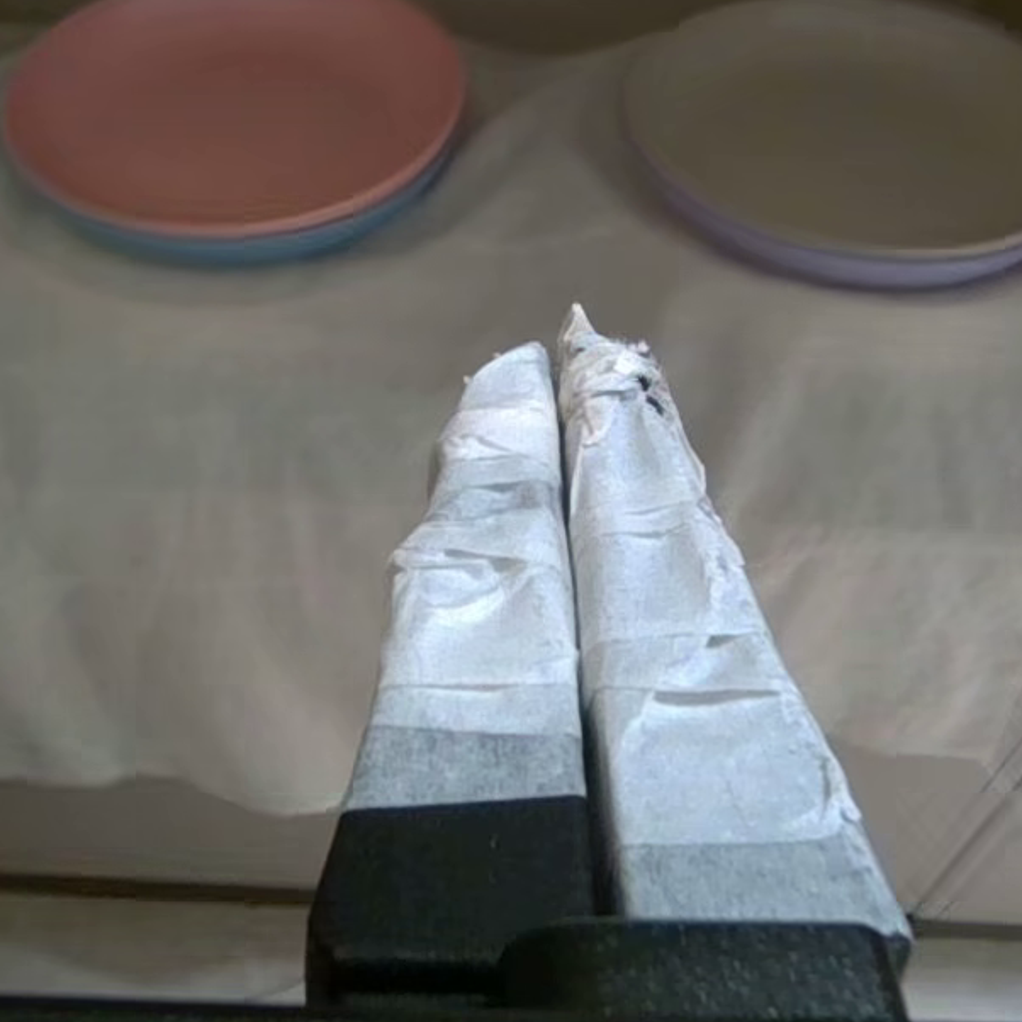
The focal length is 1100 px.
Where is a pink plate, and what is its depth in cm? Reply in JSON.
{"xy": [231, 106], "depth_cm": 49.9}
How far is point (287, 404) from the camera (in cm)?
40.8
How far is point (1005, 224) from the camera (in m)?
0.422
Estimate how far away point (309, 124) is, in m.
0.487
